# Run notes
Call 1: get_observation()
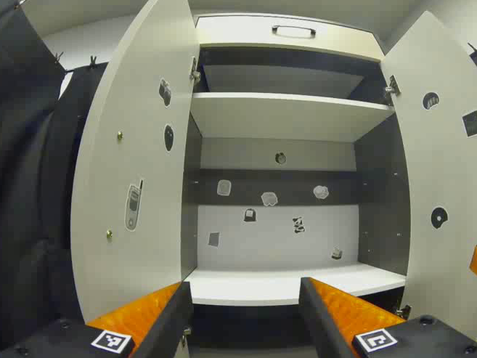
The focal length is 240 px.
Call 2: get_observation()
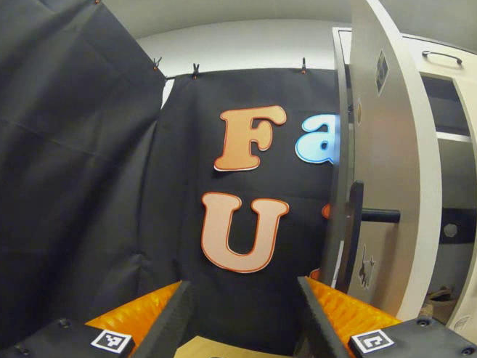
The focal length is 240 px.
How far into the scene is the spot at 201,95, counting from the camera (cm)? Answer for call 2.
102.2cm.
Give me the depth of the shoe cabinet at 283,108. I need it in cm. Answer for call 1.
49.4cm.
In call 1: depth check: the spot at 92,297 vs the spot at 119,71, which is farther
The spot at 119,71.
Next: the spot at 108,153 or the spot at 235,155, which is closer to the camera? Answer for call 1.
The spot at 108,153.
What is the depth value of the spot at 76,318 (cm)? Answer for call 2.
48.6cm.
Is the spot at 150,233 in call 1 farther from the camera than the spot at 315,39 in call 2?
Nope.
